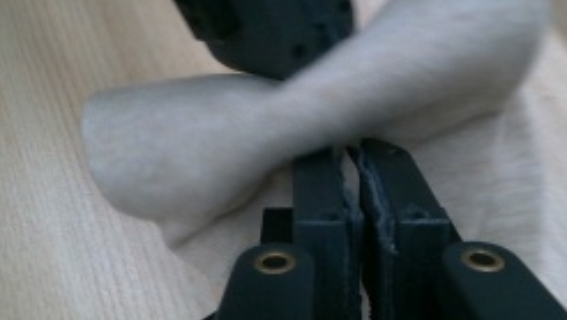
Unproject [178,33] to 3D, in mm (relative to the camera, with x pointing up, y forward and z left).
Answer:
(39, 154, 32)

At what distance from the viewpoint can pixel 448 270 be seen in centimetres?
6.0

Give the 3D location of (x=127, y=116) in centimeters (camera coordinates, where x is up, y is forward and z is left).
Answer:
(0.7, 8.2, 2.5)

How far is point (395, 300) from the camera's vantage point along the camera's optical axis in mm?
66

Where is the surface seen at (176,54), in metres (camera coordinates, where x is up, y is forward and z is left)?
(0.032, 0.151, 0.032)

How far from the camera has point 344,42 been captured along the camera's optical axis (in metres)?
0.080

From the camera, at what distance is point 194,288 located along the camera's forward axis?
12.5 cm

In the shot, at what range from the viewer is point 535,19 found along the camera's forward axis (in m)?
0.071

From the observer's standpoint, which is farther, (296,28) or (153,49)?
(153,49)

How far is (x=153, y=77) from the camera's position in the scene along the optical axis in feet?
0.487

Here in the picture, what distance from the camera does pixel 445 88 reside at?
7.7 cm

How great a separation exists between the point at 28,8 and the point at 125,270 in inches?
3.71

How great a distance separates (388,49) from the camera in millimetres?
74

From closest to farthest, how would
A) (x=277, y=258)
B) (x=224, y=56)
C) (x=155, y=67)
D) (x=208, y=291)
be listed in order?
1. (x=277, y=258)
2. (x=224, y=56)
3. (x=208, y=291)
4. (x=155, y=67)

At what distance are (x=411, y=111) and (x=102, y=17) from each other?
0.380 ft

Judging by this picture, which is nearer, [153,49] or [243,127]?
[243,127]

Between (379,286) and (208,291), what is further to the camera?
(208,291)

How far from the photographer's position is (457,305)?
0.186 ft

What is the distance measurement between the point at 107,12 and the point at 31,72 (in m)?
0.029

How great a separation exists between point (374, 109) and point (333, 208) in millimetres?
19

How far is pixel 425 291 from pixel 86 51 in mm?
129

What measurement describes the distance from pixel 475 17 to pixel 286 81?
0.098 feet

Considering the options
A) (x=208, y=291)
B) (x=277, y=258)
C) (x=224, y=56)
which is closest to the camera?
(x=277, y=258)
